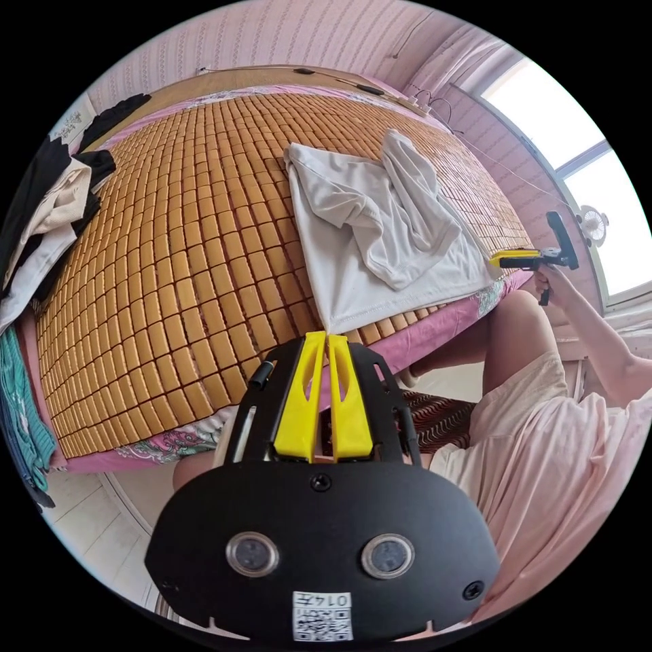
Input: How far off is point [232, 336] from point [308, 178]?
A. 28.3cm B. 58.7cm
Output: A. 28.3cm
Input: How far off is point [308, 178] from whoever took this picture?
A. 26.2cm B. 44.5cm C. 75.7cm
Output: A. 26.2cm
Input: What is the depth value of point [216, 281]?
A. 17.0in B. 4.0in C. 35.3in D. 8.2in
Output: D. 8.2in
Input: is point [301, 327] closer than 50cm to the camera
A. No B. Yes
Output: B. Yes
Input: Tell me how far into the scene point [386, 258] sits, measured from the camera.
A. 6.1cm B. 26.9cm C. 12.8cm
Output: B. 26.9cm
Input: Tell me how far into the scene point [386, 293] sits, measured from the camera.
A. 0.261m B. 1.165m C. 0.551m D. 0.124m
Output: A. 0.261m
